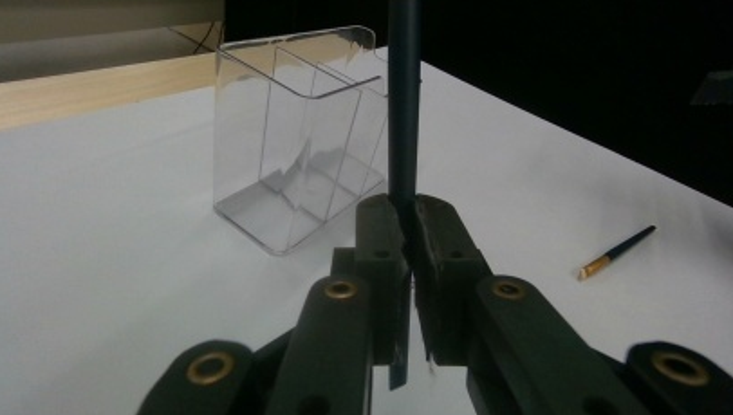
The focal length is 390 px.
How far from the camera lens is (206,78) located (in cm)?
40.8

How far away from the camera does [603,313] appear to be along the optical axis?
0.26 meters

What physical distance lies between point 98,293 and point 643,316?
1.089ft

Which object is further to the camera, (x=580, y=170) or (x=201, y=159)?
(x=580, y=170)

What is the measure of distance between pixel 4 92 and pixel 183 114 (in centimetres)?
14.0

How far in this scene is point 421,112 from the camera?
434mm

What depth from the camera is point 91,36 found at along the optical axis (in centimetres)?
131.3

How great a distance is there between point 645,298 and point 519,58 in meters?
0.73

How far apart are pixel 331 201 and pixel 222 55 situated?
4.07 inches

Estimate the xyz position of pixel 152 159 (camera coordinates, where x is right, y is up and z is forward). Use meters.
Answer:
(-0.143, 0.032, 0.259)

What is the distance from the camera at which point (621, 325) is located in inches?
10.17

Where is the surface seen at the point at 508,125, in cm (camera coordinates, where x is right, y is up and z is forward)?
(17.2, 10.0, 47.4)

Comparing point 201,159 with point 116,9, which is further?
point 116,9

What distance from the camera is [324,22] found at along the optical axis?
1285 millimetres

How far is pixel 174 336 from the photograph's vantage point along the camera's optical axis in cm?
17.5

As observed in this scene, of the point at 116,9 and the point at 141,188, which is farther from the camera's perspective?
the point at 116,9

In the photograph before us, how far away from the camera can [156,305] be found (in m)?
0.18

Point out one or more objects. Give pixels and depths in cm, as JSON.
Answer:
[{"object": "pencil", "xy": [401, 103], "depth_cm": 8.7}, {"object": "box", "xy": [298, 141], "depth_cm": 18.6}]
